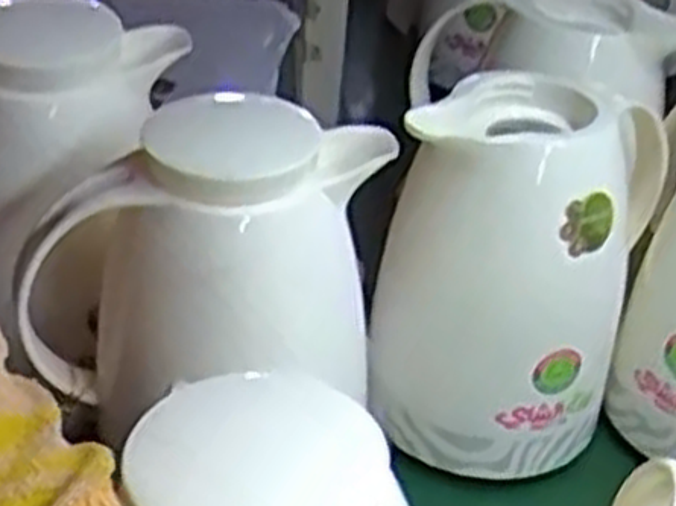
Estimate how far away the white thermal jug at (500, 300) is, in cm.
72.7
